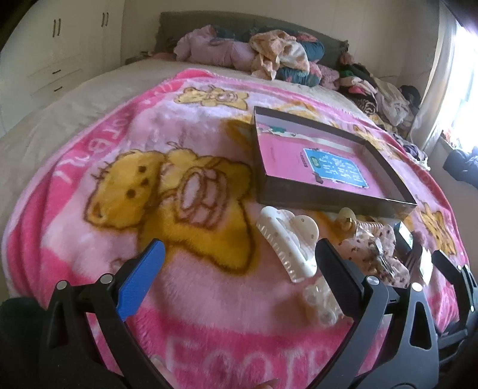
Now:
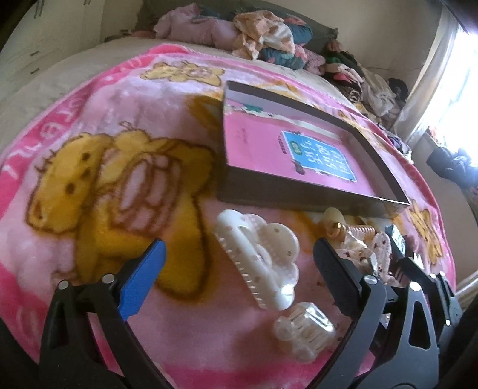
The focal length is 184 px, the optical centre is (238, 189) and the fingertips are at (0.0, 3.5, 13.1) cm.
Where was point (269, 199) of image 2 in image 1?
[295, 200]
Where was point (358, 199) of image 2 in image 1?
[367, 200]
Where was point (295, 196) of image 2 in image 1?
[315, 199]
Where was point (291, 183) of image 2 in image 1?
[312, 189]
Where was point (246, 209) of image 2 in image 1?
[280, 207]
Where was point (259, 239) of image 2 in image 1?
[290, 227]
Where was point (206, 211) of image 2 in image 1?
[249, 209]
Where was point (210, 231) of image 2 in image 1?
[253, 224]
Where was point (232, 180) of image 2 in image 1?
[269, 186]
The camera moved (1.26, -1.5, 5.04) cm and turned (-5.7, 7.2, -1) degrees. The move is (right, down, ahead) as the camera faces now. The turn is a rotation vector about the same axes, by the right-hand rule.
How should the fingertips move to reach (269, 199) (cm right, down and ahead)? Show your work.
Match in image 1: (295, 200)
Lens distortion: too large to triangulate
Depth by eye ≈ 15.5 cm
Right of the camera = (x - centre x) * depth / focal length = (269 - 238) * 15.5 / 184 = 2.6 cm
Down from the camera = (y - centre y) * depth / focal length = (199 - 189) * 15.5 / 184 = 0.8 cm
From the fingertips = (right, down, depth) - fingertips = (2.6, 0.8, 15.5) - (0.0, 3.5, 13.1) = (2.6, -2.7, 2.4) cm
Between the fingers? no
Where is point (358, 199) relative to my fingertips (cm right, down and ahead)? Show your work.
Match in image 1: (367, 200)
Lens distortion: too large to triangulate
Depth by eye ≈ 16.5 cm
Right of the camera ≈ 12.8 cm
Down from the camera ≈ 1.0 cm
From the fingertips = (right, down, depth) - fingertips = (12.8, 1.0, 16.5) - (0.0, 3.5, 13.1) = (12.8, -2.5, 3.4) cm
Between the fingers? no
